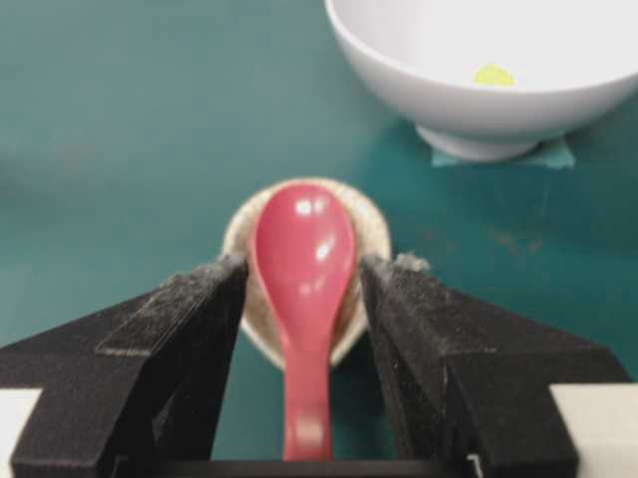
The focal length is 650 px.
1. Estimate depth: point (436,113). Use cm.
25.5 centimeters
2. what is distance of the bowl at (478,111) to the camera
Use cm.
24.2 centimeters
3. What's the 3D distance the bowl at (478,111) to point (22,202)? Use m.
0.210 meters
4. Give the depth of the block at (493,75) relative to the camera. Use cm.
32.9 centimeters
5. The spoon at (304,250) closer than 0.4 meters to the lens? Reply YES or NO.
YES
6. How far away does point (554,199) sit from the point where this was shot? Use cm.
29.2 centimeters
